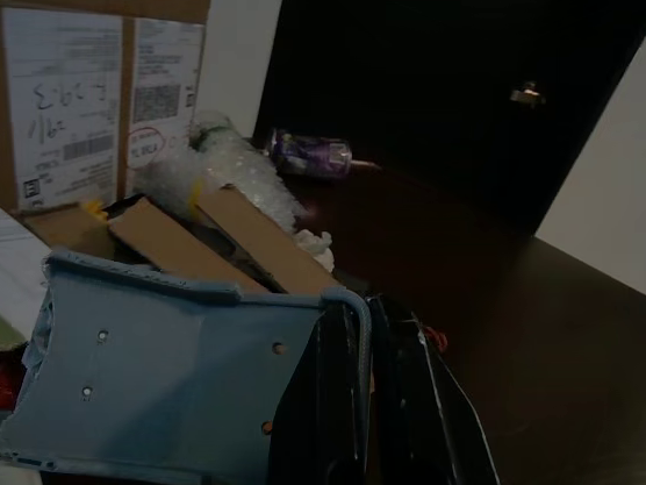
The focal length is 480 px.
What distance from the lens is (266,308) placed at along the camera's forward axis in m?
0.126

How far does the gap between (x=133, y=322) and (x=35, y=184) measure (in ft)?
0.884

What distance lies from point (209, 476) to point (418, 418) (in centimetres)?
6.2

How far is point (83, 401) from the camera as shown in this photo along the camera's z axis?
4.66 inches

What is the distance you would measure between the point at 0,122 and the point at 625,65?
125.3 centimetres

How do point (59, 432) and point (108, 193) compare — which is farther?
point (108, 193)

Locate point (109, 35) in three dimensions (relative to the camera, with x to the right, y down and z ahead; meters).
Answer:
(-0.160, -0.156, 0.356)

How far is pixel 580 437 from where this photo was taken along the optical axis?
32.3 cm

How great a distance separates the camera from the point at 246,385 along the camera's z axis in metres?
0.116

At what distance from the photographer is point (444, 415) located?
71mm

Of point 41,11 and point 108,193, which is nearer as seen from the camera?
point 41,11

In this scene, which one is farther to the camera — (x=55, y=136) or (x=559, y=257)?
(x=559, y=257)

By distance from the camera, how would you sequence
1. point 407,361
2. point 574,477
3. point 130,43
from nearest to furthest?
point 407,361 < point 574,477 < point 130,43

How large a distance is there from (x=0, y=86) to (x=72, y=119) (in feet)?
0.202

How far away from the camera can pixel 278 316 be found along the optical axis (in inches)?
4.90

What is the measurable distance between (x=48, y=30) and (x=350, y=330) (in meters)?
0.321

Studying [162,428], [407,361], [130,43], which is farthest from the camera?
[130,43]

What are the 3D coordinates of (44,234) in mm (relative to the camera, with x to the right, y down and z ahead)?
(-181, -5, 305)

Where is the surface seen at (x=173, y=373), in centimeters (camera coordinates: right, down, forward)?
(-3.8, 3.3, 12.0)

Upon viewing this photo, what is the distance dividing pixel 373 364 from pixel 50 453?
0.086 metres

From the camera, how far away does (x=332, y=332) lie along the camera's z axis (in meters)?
0.091

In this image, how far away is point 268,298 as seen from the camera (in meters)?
0.127

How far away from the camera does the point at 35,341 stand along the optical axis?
0.126m
